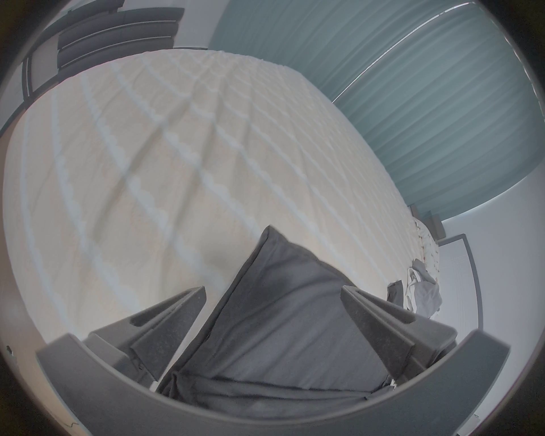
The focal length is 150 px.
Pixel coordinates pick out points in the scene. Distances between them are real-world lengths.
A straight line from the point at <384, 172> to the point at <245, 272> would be 43.0 inches long.
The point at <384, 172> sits 32.2 inches from the camera.
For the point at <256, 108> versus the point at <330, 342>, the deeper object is the point at <256, 108>.
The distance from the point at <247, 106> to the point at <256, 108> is 1.0 inches.
